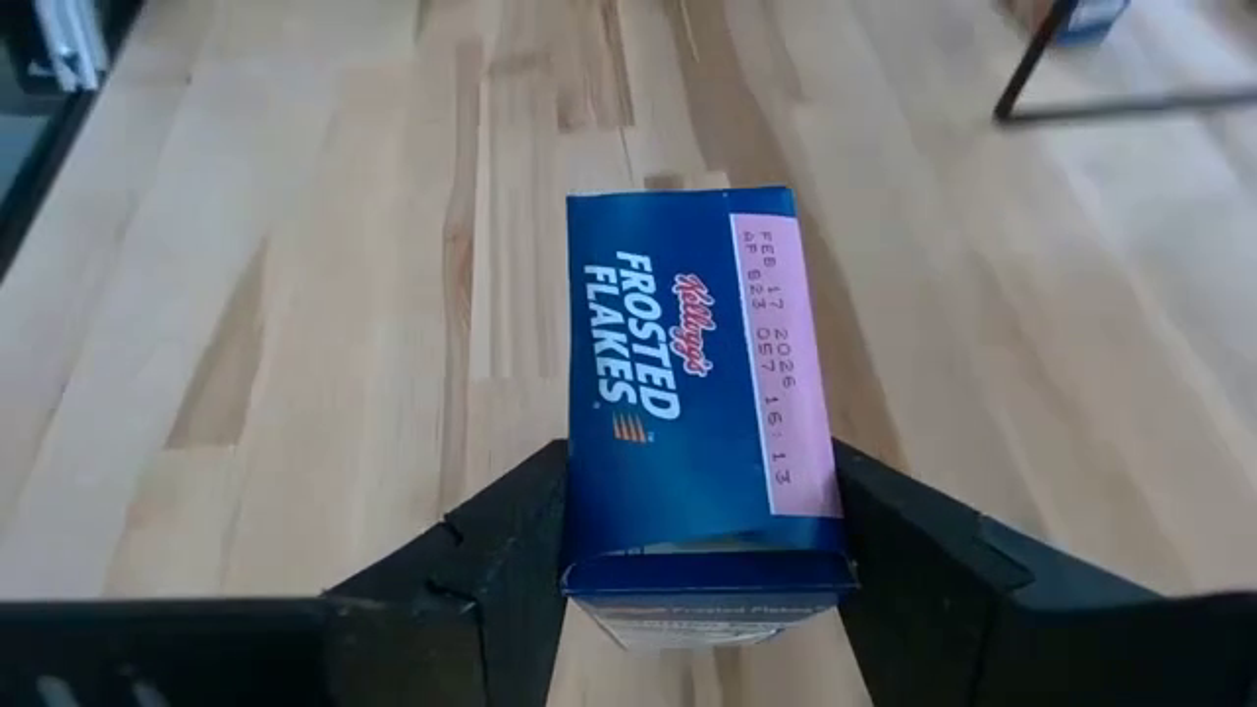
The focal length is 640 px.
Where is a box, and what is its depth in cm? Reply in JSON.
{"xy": [704, 546], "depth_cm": 8.5}
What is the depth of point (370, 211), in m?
0.328
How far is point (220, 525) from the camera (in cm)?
24.5
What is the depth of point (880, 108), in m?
0.365
